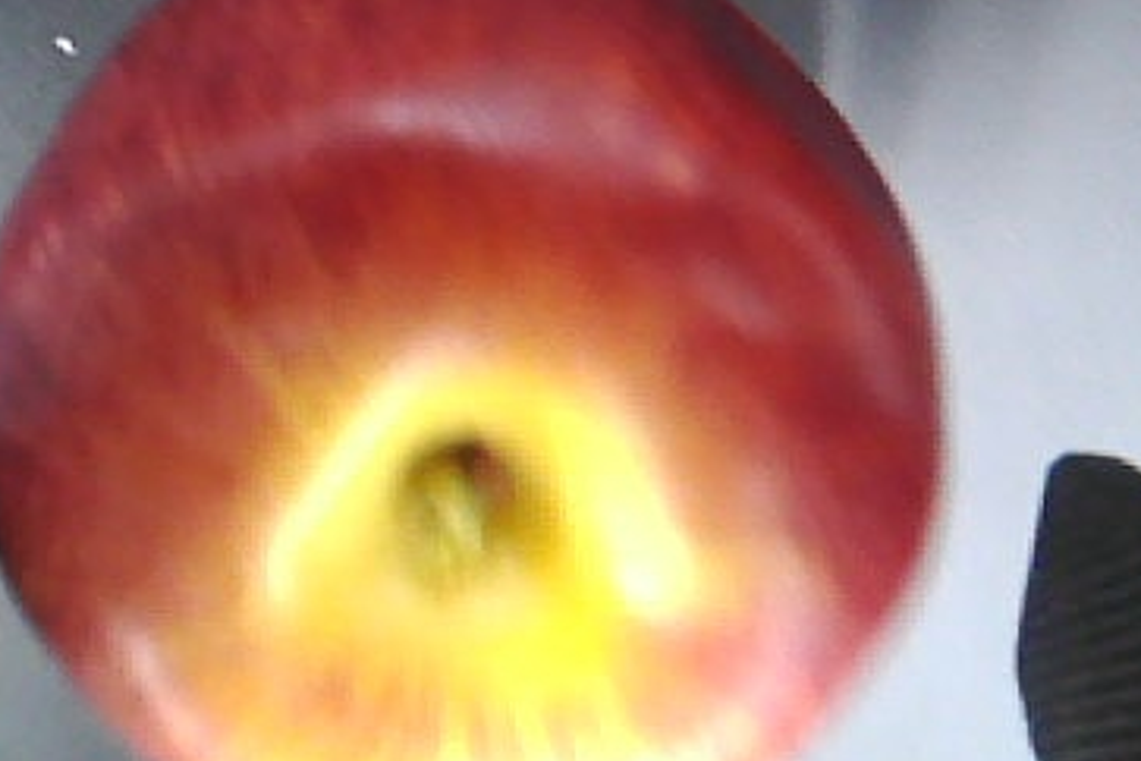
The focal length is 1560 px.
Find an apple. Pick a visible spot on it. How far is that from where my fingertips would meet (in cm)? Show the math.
Where the fingertips would meet: at (538, 562), depth ≈ 12.0 cm
Apple: at (457, 372), depth ≈ 10.6 cm
Ahead = object depth − fingertip depth = 10.6 − 12.0 = -1.4 cm
Right of the fingertips ≈ -0.6 cm
Down from the fingertips ≈ -1.6 cm
Distance = √(ahead² + right² + down²) = √((-1.4)² + (-0.6)² + (-1.6)²) = 2.2 cm
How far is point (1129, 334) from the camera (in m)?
0.186
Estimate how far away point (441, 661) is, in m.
0.114
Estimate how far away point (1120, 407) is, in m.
0.189
